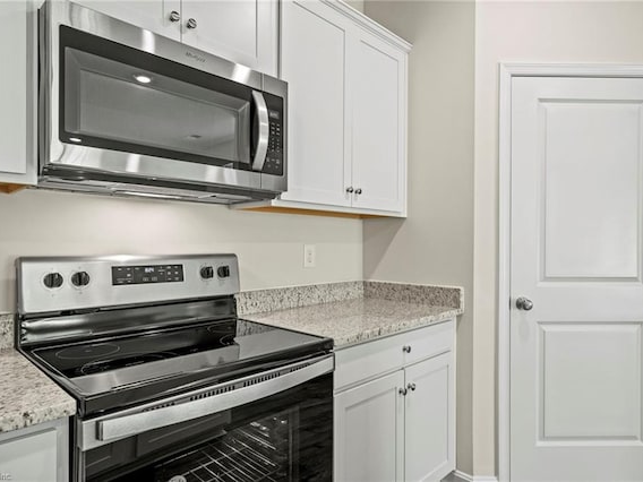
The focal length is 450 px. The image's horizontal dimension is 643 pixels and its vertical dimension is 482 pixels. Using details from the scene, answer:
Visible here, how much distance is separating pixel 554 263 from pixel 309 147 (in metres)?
1.38

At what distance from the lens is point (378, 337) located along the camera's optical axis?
178 centimetres

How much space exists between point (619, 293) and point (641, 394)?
526mm

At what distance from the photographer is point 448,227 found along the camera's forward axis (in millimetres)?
2353

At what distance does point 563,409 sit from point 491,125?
150cm

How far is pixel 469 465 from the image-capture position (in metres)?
2.27

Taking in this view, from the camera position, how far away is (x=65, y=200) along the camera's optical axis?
1.52 m

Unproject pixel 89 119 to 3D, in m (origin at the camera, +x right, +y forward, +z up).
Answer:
(-0.63, 1.24, 0.33)

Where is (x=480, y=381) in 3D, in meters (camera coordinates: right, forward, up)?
(0.81, 2.29, -0.72)

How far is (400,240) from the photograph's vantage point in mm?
2535

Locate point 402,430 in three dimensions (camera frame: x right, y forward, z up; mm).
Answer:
(348, 1930, -812)

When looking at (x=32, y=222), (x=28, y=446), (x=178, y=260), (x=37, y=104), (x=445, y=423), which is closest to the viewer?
(x=28, y=446)

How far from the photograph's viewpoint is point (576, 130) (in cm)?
228

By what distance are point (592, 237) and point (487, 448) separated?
120 centimetres

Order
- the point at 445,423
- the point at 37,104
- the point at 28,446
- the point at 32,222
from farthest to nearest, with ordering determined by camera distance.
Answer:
the point at 445,423
the point at 32,222
the point at 37,104
the point at 28,446

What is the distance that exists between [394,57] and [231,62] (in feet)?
3.77

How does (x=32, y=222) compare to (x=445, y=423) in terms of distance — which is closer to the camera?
(x=32, y=222)

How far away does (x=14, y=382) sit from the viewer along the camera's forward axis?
1071 mm

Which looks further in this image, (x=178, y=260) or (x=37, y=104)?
(x=178, y=260)

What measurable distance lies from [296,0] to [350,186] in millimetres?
816

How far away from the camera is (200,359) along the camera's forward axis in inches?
50.4

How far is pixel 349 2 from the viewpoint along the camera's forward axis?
262 centimetres

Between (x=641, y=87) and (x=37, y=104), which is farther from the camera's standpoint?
(x=641, y=87)
